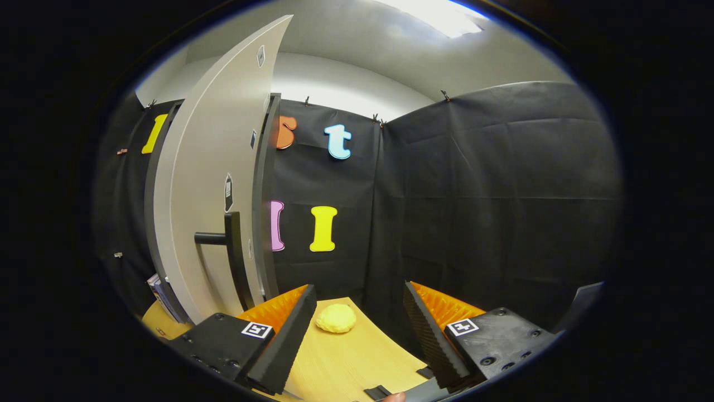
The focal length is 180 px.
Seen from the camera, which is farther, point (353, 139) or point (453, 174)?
point (353, 139)

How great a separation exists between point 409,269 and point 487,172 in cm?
18.7

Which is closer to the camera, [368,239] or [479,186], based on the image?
[479,186]

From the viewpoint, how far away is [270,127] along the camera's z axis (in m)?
0.10

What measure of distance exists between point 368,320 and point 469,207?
0.633 ft

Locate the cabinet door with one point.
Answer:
[206, 167]

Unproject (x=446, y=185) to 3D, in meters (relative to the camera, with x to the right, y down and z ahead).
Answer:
(0.114, -0.030, 0.210)

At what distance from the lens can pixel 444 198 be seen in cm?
21.2

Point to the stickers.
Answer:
(228, 192)

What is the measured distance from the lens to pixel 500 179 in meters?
0.15

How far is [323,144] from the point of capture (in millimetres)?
280

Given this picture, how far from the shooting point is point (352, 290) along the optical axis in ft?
0.99

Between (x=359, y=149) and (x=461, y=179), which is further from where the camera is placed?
(x=359, y=149)

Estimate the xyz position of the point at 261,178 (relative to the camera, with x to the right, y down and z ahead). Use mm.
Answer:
(-62, -19, 101)

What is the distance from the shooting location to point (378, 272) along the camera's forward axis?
293 millimetres

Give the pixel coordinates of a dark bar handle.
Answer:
(231, 254)

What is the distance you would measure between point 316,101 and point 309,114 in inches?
1.74

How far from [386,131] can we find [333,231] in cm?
23.7

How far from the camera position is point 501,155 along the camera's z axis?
14.6 centimetres

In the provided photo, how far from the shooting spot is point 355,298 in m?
0.31
